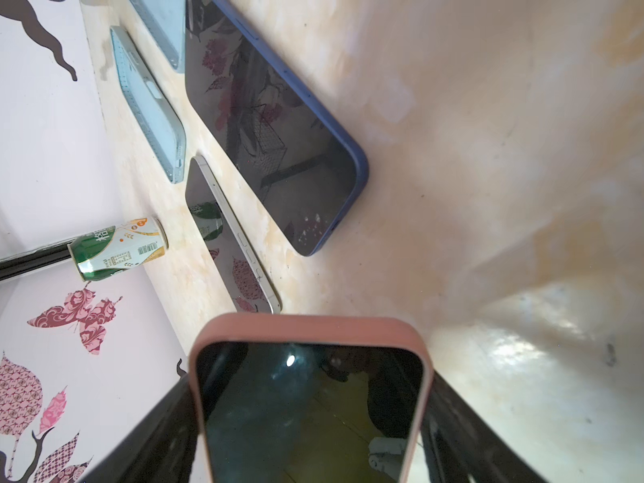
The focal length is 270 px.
Question: Depth estimate for point <467, 320>, please.
[A] 10.4 cm [B] 7.3 cm
Answer: A

Question: What is the distance between the camera and point <374, 62>?
[A] 14.6 cm [B] 9.5 cm
Answer: B

Question: camera to point <593, 164> distance pls
[A] 4.6 cm [B] 6.7 cm
Answer: B

Question: Distance of point <273, 157> from the lens?
[A] 14.2 cm [B] 7.9 cm [C] 4.4 cm
Answer: A

Question: Point <235, 117> vs point <204, 219>, which is nearer the lens?
[A] point <235, 117> [B] point <204, 219>
Answer: A

Question: Depth of point <108, 219> from the viewer?
[A] 129.5 cm [B] 74.3 cm
Answer: B

